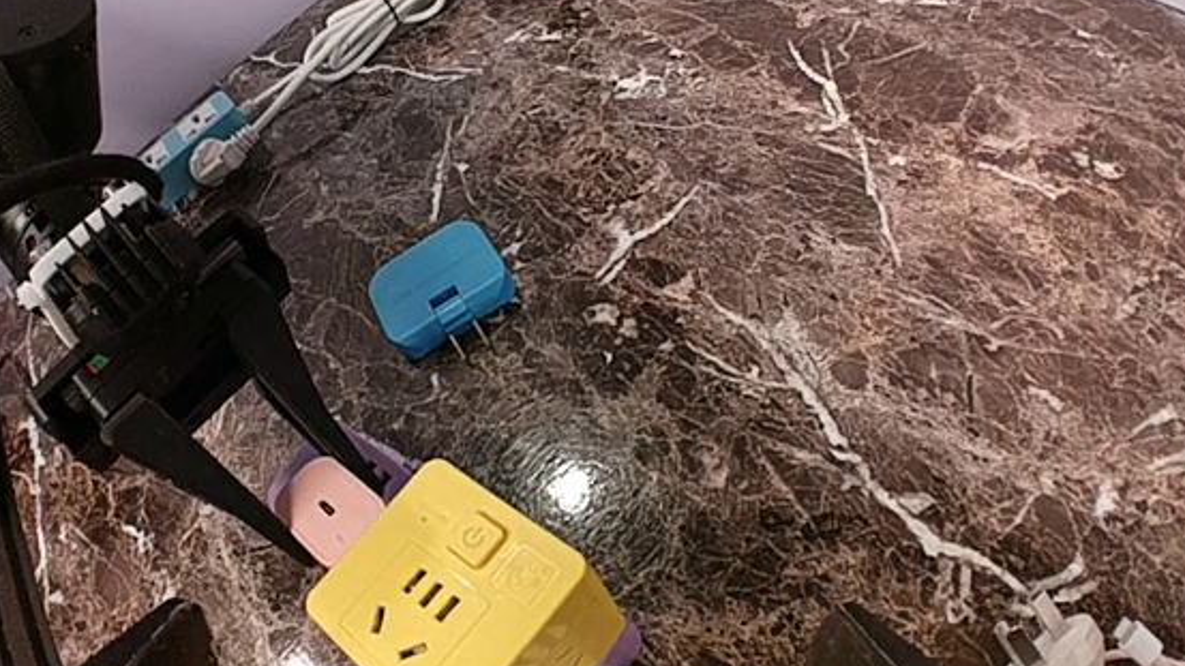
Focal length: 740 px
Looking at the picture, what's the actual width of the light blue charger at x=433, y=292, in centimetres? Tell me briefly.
Width-wise, the light blue charger at x=433, y=292 comes in at 6.5 centimeters.

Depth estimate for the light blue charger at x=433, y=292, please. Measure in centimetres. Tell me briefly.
Along the camera's viewing axis, the light blue charger at x=433, y=292 is 34.6 centimeters out.

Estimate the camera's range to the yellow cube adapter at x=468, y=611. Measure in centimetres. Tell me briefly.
From the viewpoint of this photo, the yellow cube adapter at x=468, y=611 is 17.1 centimeters away.

